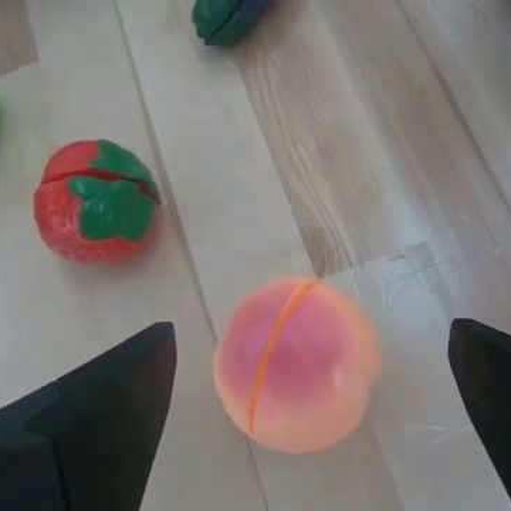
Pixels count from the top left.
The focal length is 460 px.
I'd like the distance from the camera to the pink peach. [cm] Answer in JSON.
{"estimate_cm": 12.7}
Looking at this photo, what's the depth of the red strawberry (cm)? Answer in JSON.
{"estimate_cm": 15.4}
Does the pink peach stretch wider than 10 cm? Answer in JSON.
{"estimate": false}
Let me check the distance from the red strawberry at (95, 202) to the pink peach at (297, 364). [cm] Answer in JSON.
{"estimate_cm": 8.6}
